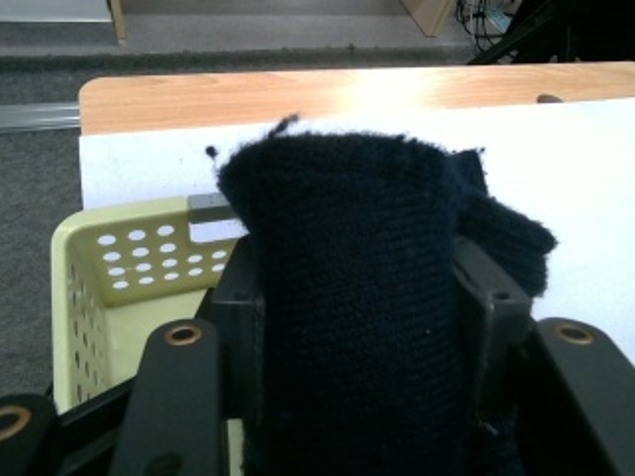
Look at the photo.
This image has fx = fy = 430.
### Please give distance of the point at [574, 76] from the point at [348, 50]. (Unit: mm)
1059 millimetres

### Please give distance of the point at [173, 207] from the point at [582, 310]. (Unit: mm)
335 millimetres

### Please give distance of the point at [391, 112] from the point at [84, 296]. (Unit: mm)
339 millimetres

### is the point at [574, 76] nearer to camera compared to the point at [173, 207]
no

